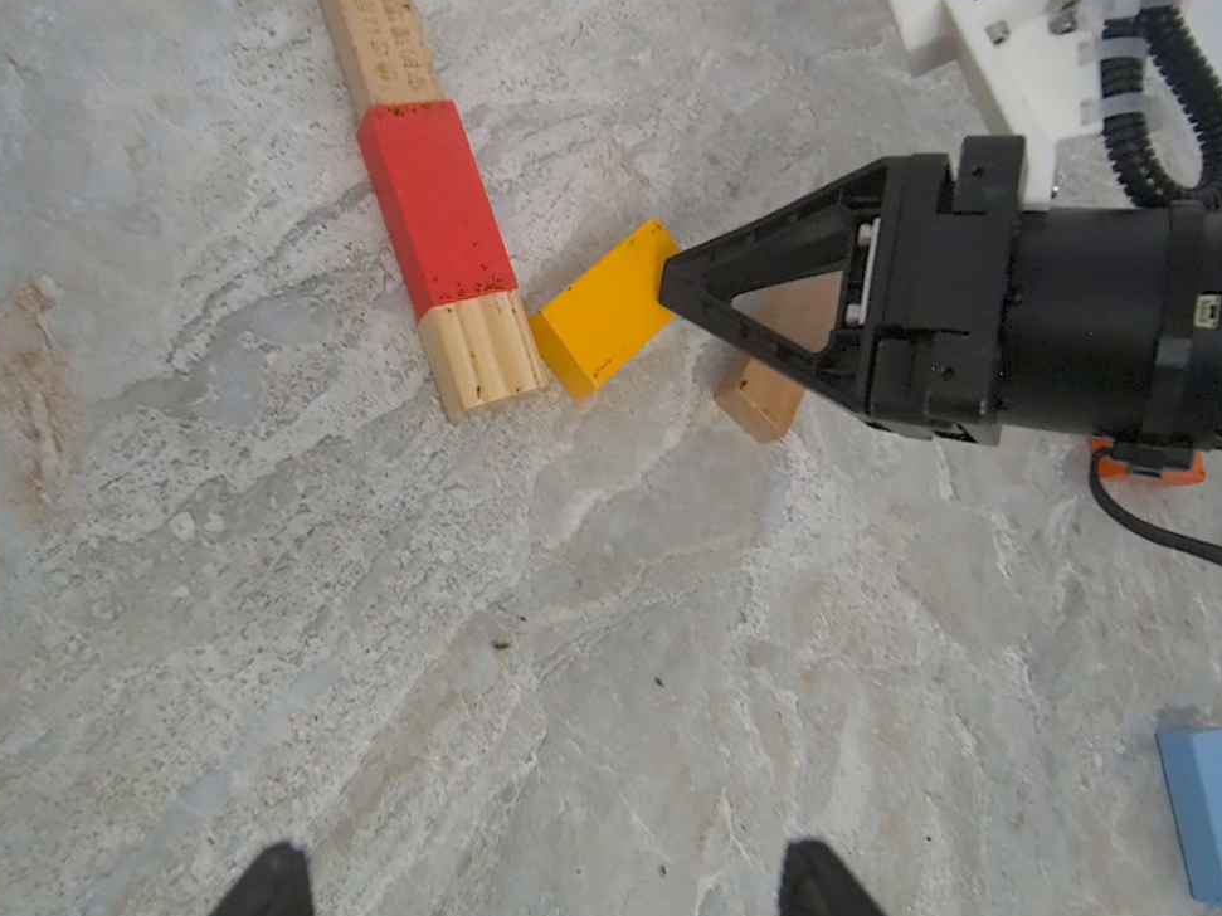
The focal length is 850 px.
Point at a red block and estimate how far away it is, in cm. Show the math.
Position in the image: (413, 142)
Edges: (401, 106), (467, 299)
Apparent span = √((467 − 401)² + (299 − 106)²) = 204 px
Physical span ≈ 5.8 cm
Depth = focal length × physical span / apparent span = 850 × 5.8 / 204 = 24.2 cm
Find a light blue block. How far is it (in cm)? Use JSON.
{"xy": [1202, 755], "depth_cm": 34.1}
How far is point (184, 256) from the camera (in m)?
0.227
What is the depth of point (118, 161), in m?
0.226
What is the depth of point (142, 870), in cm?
18.9
